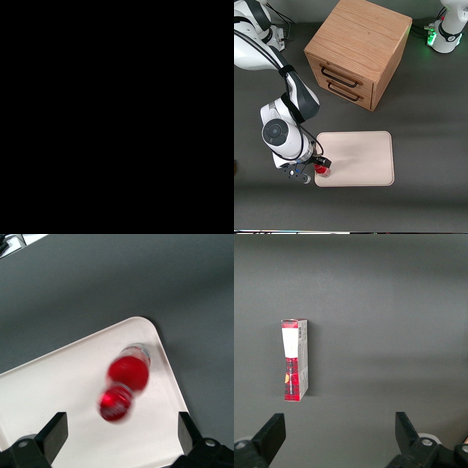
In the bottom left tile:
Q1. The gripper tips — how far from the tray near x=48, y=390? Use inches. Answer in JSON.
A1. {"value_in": 9.8}

